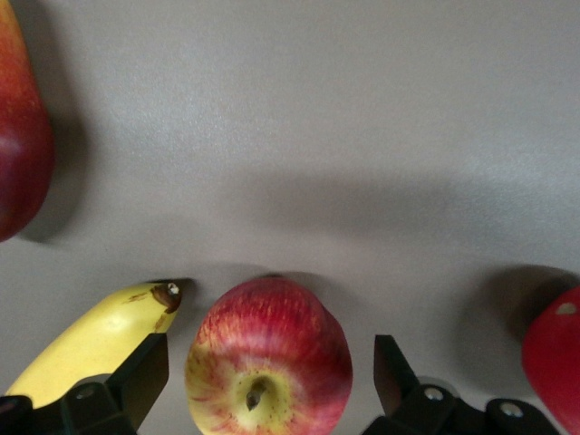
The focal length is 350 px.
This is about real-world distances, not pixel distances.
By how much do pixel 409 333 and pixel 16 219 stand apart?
0.205 m

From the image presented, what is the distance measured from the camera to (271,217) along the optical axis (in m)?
0.188

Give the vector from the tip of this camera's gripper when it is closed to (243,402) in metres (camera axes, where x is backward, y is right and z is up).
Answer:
(0.029, -0.009, -0.008)

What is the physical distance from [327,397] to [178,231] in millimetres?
113

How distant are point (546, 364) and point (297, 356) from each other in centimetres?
11.4

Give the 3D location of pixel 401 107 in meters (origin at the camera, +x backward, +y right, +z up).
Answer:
(-0.177, 0.055, 0.058)

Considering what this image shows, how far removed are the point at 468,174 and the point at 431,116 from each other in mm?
36

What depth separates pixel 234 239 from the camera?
19.0 centimetres

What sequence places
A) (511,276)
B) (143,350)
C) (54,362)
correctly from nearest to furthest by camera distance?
(143,350), (54,362), (511,276)

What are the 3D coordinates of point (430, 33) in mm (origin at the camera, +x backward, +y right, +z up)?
(-170, 67, 92)

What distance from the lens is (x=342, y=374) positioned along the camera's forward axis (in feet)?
0.458

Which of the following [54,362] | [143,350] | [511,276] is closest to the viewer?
[143,350]

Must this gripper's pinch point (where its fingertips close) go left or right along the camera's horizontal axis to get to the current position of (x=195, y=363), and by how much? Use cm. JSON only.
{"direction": "left", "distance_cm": 2.9}

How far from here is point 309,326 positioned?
5.48 inches

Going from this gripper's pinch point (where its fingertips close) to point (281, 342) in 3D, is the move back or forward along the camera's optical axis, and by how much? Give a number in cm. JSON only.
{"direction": "back", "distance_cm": 3.1}

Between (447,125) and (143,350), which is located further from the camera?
(447,125)

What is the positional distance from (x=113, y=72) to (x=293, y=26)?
0.307ft

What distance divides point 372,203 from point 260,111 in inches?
2.96

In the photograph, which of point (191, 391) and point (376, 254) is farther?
point (376, 254)

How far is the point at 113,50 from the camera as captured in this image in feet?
0.574

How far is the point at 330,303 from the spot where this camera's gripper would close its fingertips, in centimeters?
4.7

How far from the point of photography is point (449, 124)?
0.582 ft

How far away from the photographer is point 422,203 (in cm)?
18.4

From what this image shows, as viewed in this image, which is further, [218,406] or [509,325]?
[509,325]

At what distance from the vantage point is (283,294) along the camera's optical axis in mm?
151

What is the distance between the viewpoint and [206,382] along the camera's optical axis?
13.5cm

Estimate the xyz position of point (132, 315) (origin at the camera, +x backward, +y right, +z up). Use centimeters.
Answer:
(-16.6, -7.6, -4.5)
